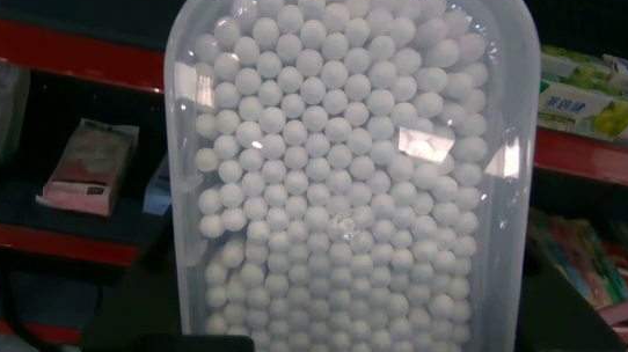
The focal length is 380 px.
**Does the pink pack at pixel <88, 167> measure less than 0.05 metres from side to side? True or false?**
false

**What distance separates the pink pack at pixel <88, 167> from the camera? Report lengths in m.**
0.706 metres

